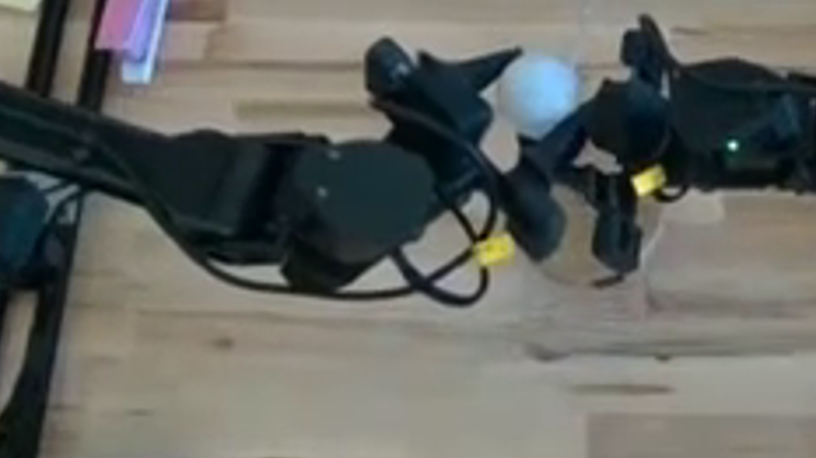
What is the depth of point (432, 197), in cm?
71.6
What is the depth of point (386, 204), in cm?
62.3
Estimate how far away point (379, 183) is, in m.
0.626
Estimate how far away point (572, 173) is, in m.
0.858
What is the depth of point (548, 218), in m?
0.703
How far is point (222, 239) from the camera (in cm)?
67.6
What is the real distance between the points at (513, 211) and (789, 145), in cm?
19.9
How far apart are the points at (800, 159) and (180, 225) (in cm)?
40.4
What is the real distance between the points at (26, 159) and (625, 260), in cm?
40.9
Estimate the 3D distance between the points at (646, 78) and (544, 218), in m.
0.206
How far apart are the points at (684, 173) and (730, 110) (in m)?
0.101
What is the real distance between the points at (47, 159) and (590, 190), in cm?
37.5
